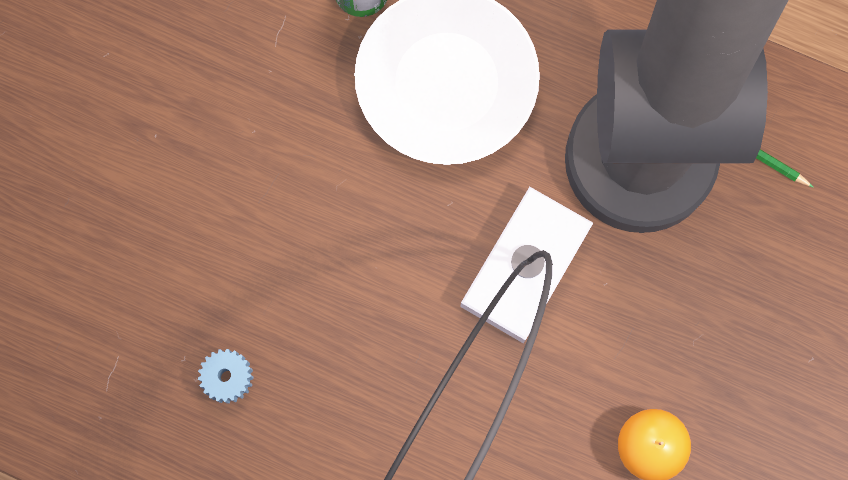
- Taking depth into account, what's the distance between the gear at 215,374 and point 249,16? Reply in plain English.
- From the gear at 215,374 to point 249,16 it is 34.6 cm.
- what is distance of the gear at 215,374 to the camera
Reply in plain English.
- From where the picture was taken, the gear at 215,374 is about 118.8 cm away.
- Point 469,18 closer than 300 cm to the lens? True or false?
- true
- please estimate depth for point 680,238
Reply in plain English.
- Along the camera's viewing axis, point 680,238 is 123.4 cm out.
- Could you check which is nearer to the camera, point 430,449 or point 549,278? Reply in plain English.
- Measured from the camera, the closer of point 430,449 and point 549,278 is point 549,278.
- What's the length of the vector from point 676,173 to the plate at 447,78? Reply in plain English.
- The plate at 447,78 lies at a distance from point 676,173 of about 24.6 cm.
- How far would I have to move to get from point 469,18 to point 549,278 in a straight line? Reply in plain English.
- The real-world distance between point 469,18 and point 549,278 is approximately 35.0 cm.
